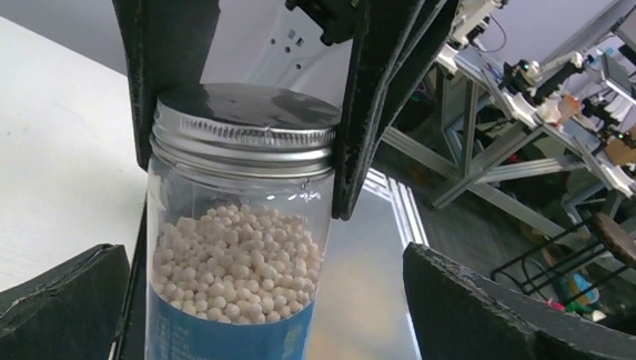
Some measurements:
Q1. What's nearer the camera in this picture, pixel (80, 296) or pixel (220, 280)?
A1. Looks like pixel (80, 296).

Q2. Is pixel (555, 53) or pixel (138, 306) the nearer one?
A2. Pixel (138, 306) is nearer the lens.

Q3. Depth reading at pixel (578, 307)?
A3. The camera is 3.21 m from pixel (578, 307).

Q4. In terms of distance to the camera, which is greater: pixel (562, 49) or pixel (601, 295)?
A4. My answer is pixel (601, 295).

